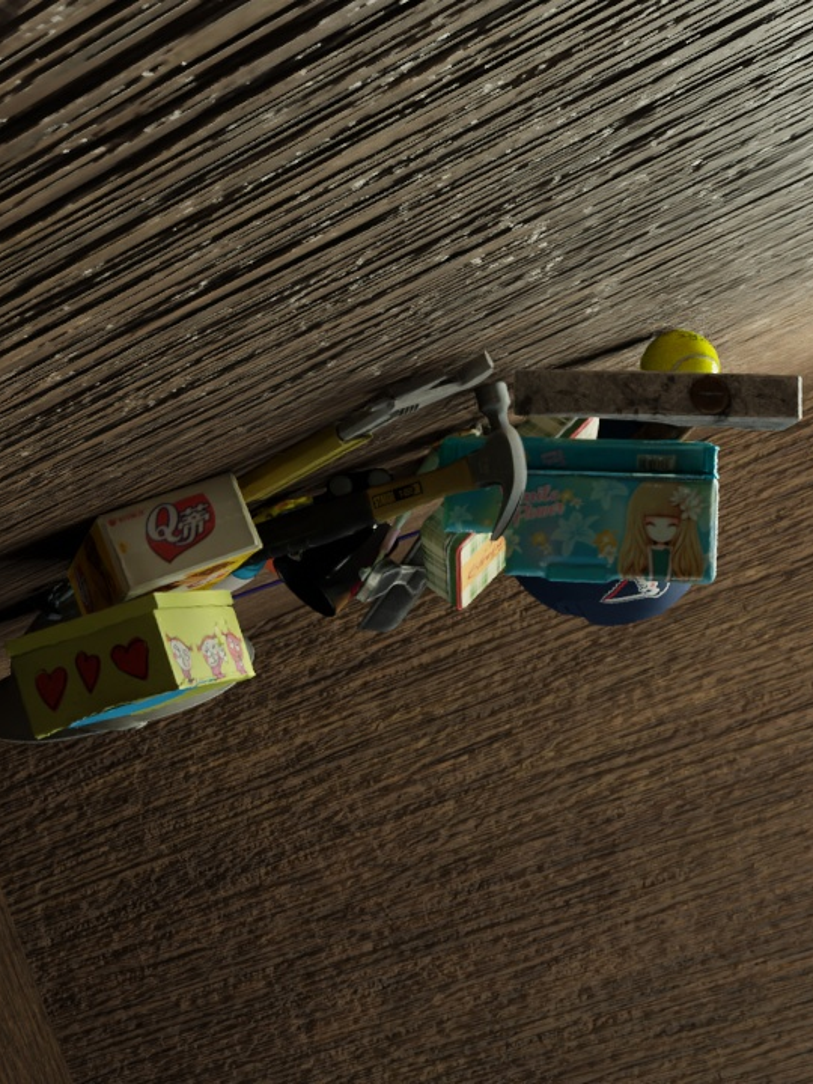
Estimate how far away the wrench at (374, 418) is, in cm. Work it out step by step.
Opposite edges: (240, 492), (490, 355)
Actual span across the line of sight ≈ 20.5 cm
Apparent span = √((490 - 240)² + (492 - 355)²) = 285 px
Focal length ≈ 1380 px
Depth = focal length × actual span / apparent span = 1380 × 20.5 / 285 = 99.3 cm
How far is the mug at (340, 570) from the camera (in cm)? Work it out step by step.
Opposite edges: (275, 571), (394, 528)
Actual span across the line of sight ≈ 12.4 cm
Apparent span = √((394 - 275)² + (571 - 528)²) = 127 px
Depth = focal length × actual span / apparent span = 1380 × 12.4 / 127 = 134.7 cm
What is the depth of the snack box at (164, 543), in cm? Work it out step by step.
Opposite edges: (68, 578), (251, 517)
Actual span across the line of sight ≈ 15.2 cm
Apparent span = √((251 - 68)² + (578 - 517)²) = 193 px
Depth = focal length × actual span / apparent span = 1380 × 15.2 / 193 = 108.7 cm
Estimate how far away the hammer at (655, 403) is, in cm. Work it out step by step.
Opposite edges: (513, 396), (804, 403)
Actual span across the line of sight ≈ 25.2 cm
Apparent span = √((804 - 513)² + (403 - 396)²) = 291 px
Depth = focal length × actual span / apparent span = 1380 × 25.2 / 291 = 119.5 cm
